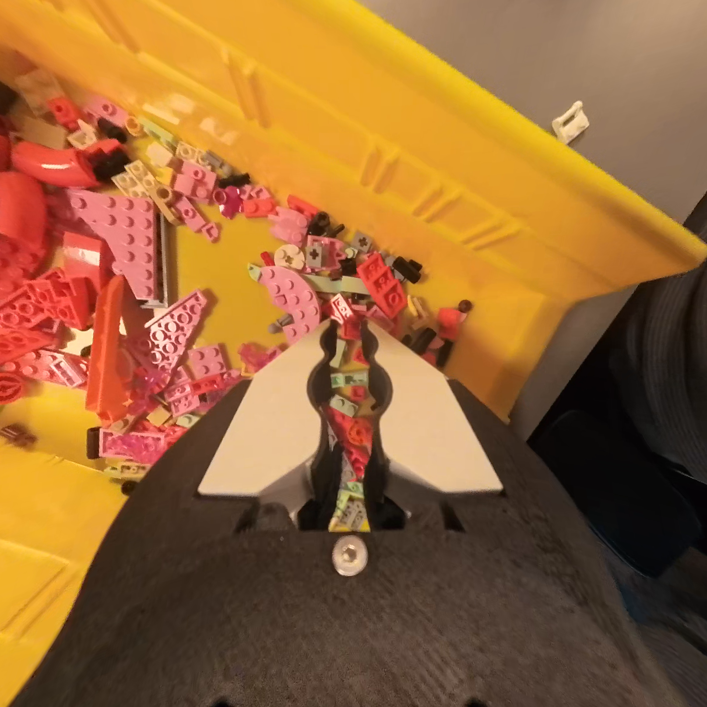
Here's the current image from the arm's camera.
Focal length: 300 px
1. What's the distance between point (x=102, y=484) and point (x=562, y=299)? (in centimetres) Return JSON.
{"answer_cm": 25.0}
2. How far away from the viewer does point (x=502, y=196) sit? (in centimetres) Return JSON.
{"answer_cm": 8.8}
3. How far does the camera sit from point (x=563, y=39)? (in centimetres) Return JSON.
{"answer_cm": 16.1}
